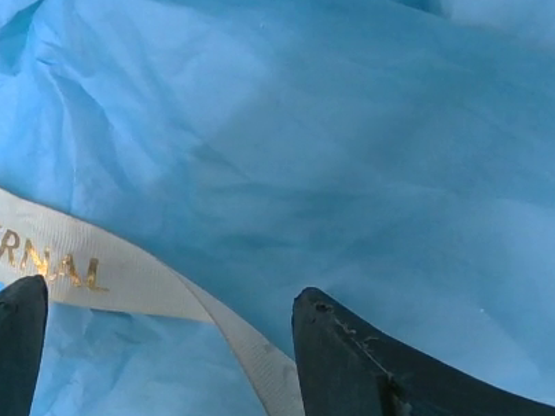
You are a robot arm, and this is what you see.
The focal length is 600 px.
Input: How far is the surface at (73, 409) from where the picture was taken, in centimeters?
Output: About 17.0 cm
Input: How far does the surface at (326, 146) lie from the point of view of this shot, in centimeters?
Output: About 14.2 cm
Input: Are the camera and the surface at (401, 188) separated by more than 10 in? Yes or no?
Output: No
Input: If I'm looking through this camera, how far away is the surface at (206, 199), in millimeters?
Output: About 154 mm
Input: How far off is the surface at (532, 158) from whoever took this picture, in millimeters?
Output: About 136 mm
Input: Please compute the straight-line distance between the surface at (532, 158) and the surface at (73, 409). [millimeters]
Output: About 139 mm
